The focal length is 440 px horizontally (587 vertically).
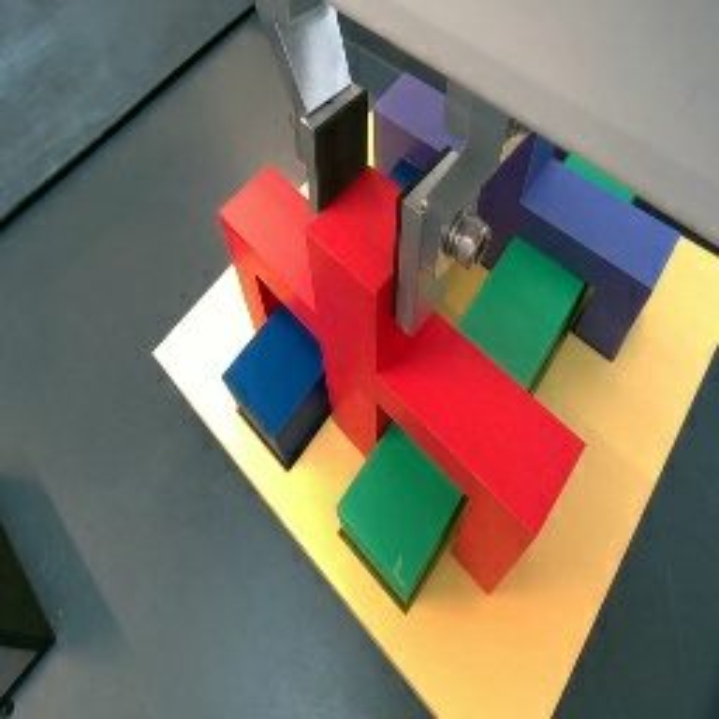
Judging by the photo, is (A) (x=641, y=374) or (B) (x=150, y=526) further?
(B) (x=150, y=526)

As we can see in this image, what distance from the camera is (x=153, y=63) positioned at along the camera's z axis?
418 millimetres

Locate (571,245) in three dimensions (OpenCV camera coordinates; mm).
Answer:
(100, -39, 198)

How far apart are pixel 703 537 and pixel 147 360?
0.349 m

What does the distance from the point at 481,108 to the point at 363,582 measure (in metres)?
0.147

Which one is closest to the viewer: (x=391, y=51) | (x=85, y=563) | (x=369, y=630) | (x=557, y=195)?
(x=369, y=630)

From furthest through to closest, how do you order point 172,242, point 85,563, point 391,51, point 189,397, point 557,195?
point 391,51 > point 172,242 > point 85,563 > point 189,397 > point 557,195

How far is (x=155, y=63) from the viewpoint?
0.419m

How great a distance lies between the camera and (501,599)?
0.594 feet

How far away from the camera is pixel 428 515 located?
0.168 metres

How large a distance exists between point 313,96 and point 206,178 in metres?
0.266

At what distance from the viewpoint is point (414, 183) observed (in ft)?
0.395

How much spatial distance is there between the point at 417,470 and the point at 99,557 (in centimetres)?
20.4

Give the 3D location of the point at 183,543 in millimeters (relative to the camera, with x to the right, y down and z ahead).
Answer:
(-99, 82, 258)

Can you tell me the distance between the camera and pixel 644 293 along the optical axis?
0.606ft

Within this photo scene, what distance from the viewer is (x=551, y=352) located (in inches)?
8.66

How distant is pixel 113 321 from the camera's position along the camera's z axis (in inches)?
12.77

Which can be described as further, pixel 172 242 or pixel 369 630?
pixel 172 242

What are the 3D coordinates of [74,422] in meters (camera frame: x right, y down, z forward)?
(-0.188, 0.032, 0.295)

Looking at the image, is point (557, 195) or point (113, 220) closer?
point (557, 195)

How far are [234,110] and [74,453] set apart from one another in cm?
25.9

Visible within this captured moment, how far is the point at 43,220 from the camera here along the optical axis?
37.2 centimetres

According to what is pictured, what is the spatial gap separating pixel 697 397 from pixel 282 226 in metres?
0.257
